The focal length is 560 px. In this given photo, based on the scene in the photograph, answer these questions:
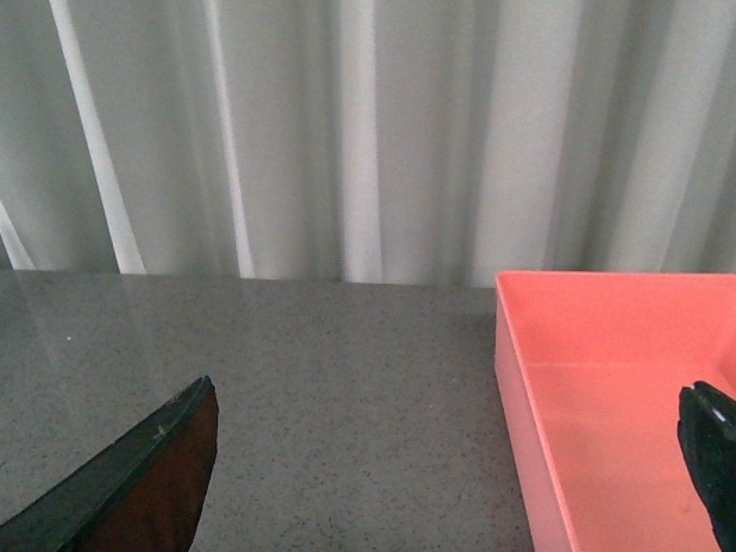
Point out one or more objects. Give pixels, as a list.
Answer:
- bin (644, 418)

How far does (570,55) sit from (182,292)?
514mm

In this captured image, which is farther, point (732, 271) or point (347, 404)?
point (732, 271)

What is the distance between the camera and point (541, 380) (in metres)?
0.529

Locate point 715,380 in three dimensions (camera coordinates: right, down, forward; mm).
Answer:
(338, 102, 523)

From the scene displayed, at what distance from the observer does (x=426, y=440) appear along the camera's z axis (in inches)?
18.46

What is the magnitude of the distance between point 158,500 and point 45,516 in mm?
16

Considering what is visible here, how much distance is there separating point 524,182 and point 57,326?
54.9 cm

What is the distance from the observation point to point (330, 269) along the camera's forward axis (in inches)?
28.80

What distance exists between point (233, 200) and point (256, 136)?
3.42 inches

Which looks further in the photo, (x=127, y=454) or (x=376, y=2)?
(x=376, y=2)

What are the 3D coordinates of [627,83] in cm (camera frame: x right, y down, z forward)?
(27.9, -20.8, 58.1)

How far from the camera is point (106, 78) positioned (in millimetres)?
606

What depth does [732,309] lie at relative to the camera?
0.514m

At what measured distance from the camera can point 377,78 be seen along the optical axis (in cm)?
56.9

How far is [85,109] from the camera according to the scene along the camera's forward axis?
2.018ft

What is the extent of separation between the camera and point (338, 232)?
70.1 centimetres

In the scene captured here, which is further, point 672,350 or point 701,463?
point 672,350
